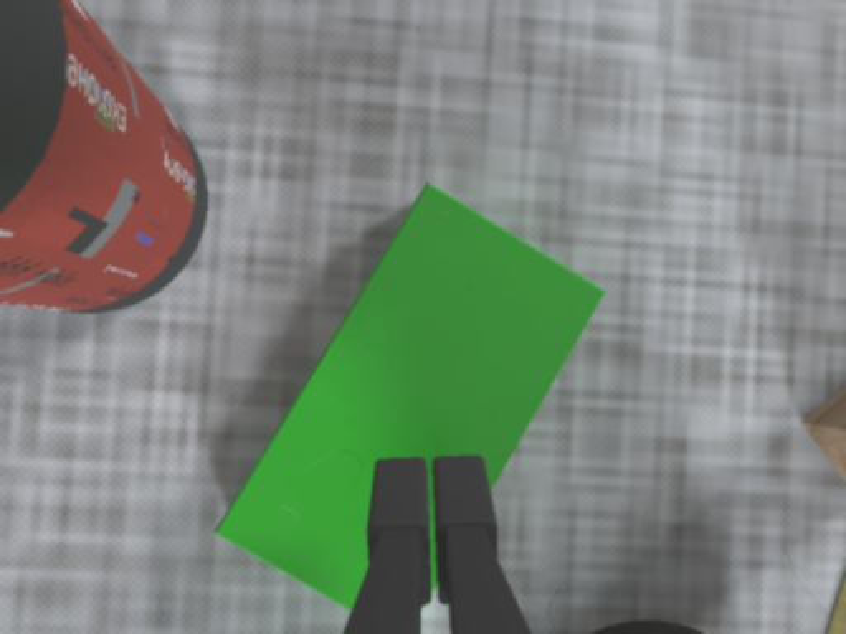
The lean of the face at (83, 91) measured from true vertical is 0 degrees.
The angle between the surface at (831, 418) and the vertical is 1 degree.
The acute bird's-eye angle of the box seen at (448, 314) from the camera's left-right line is 59 degrees.
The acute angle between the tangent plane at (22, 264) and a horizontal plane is 90 degrees.
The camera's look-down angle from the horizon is 84 degrees.
